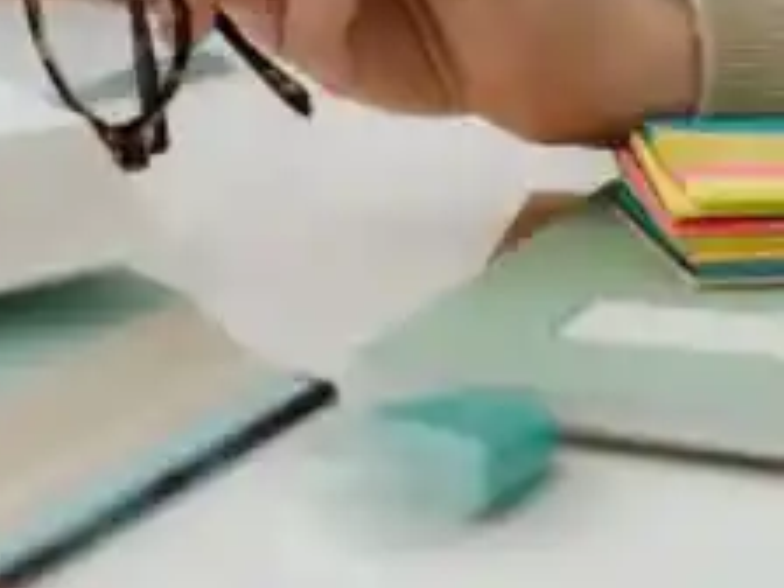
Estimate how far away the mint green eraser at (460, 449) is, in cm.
108.3
